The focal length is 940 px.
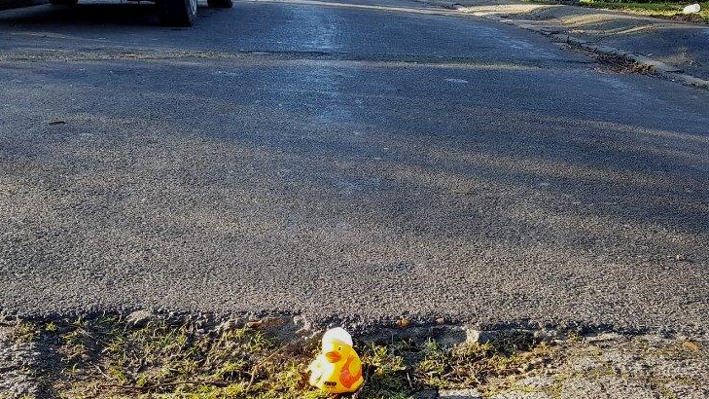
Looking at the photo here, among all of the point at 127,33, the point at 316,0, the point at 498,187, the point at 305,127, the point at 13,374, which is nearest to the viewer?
the point at 13,374

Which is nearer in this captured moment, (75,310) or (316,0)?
(75,310)

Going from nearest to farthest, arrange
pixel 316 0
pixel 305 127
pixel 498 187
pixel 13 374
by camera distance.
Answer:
pixel 13 374, pixel 498 187, pixel 305 127, pixel 316 0

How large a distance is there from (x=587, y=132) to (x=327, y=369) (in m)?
3.42

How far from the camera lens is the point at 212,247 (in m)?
3.05

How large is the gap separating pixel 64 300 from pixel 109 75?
397cm

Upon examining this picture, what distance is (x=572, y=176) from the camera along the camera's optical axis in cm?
422

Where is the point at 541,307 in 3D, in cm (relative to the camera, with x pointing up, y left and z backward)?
(-31, -53, -267)

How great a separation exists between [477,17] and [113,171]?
13.0m

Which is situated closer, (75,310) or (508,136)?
(75,310)

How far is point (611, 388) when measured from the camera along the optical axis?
2.24 meters

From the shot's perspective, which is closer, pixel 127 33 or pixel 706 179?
pixel 706 179

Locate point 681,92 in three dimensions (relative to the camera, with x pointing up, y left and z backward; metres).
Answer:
(0.81, -2.48, -7.15)

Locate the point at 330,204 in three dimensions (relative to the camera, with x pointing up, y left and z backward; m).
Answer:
(-0.02, 0.09, -3.60)

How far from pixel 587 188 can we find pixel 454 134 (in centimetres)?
109

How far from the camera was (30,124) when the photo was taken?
15.4ft

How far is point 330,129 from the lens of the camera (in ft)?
16.1

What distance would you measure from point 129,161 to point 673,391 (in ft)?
8.56

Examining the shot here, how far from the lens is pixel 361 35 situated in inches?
399

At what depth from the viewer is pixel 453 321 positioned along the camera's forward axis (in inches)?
101

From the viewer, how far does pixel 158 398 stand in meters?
2.14

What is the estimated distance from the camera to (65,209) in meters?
3.38

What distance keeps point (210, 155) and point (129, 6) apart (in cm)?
954
